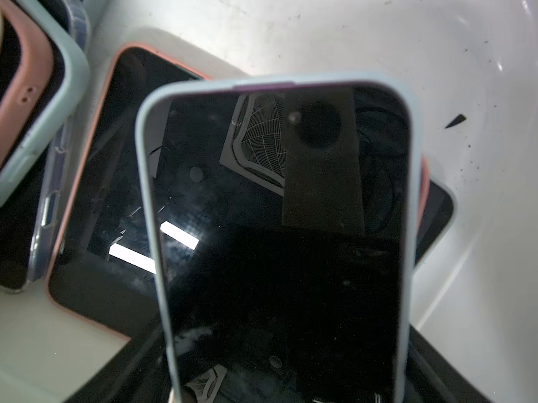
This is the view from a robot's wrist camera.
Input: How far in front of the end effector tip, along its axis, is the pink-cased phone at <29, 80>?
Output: 1.5in.
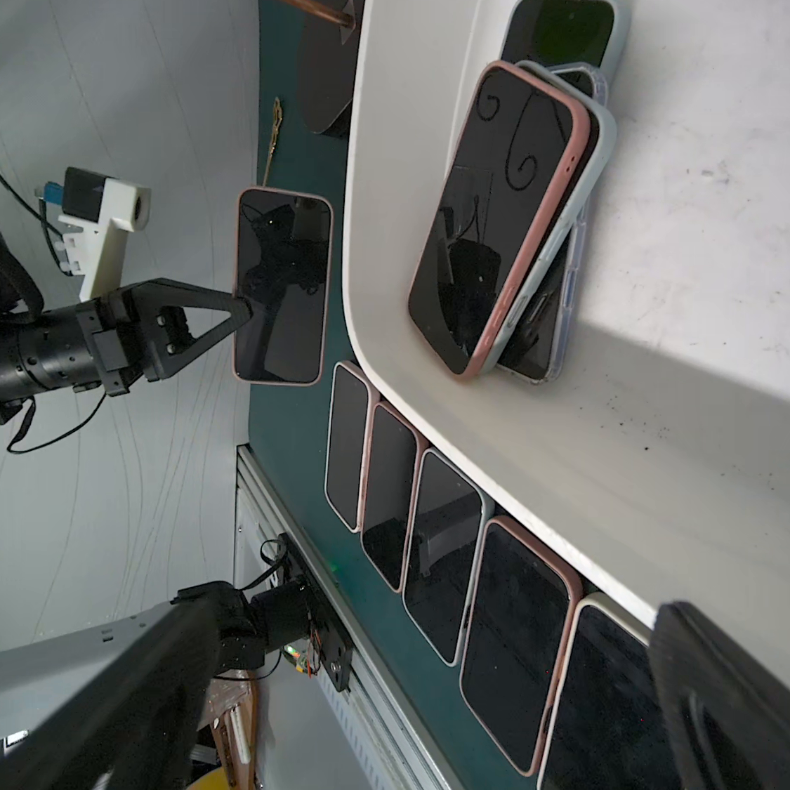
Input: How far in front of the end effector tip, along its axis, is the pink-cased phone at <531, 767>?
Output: 4.0in.
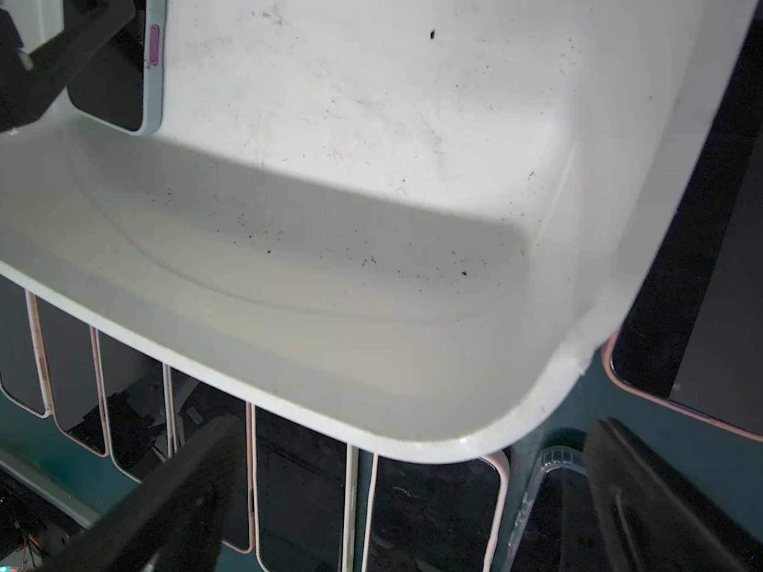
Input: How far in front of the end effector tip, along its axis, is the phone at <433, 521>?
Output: 2.5in.
